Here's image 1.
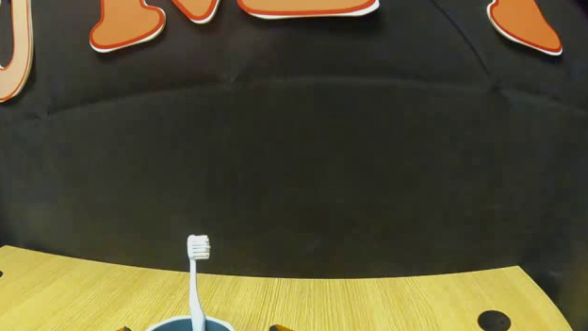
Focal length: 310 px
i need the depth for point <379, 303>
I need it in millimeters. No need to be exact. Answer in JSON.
{"estimate_mm": 375}
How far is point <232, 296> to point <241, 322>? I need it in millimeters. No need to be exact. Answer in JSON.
{"estimate_mm": 66}
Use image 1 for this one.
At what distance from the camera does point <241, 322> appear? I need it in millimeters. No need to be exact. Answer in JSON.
{"estimate_mm": 331}
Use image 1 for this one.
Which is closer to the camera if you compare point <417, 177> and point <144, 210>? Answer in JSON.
{"estimate": "point <417, 177>"}
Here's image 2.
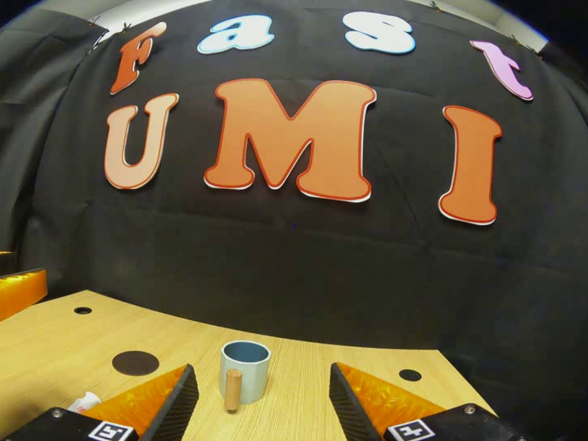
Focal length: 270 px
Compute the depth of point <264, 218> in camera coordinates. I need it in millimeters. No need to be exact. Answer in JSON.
{"estimate_mm": 576}
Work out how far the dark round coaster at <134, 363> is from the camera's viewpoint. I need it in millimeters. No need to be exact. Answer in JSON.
{"estimate_mm": 360}
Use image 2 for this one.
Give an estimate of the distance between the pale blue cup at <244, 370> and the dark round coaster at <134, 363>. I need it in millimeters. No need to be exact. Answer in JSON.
{"estimate_mm": 241}
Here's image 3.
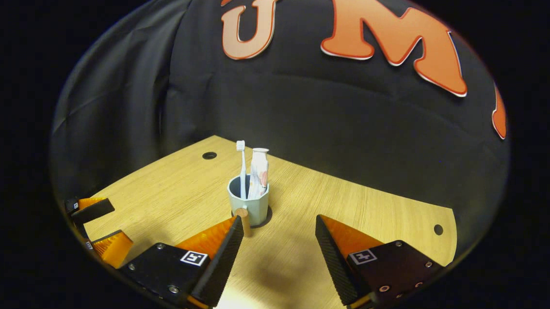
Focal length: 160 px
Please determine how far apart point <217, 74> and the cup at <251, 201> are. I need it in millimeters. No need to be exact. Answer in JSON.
{"estimate_mm": 591}
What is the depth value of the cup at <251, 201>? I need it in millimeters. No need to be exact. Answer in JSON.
{"estimate_mm": 266}
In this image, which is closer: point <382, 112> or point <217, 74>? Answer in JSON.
{"estimate": "point <382, 112>"}
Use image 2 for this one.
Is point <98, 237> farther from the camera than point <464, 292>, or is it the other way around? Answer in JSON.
{"estimate": "point <98, 237>"}
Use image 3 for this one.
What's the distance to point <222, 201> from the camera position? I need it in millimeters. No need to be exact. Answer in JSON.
{"estimate_mm": 406}
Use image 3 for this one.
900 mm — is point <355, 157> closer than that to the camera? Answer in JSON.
{"estimate": true}
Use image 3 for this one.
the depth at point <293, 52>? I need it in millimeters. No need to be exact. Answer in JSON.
{"estimate_mm": 365}
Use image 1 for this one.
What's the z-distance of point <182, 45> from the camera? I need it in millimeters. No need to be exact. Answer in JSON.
{"estimate_mm": 322}
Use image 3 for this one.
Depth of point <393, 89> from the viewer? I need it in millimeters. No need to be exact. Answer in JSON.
{"estimate_mm": 278}
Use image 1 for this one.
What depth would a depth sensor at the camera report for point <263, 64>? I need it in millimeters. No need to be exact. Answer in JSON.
{"estimate_mm": 325}
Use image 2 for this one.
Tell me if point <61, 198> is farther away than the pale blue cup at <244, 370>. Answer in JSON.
{"estimate": true}
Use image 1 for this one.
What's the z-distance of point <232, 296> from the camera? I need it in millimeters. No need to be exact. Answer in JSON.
{"estimate_mm": 391}
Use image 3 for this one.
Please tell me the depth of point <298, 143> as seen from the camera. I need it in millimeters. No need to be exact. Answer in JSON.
{"estimate_mm": 524}
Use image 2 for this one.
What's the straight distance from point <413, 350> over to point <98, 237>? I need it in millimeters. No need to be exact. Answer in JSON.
{"estimate_mm": 1012}
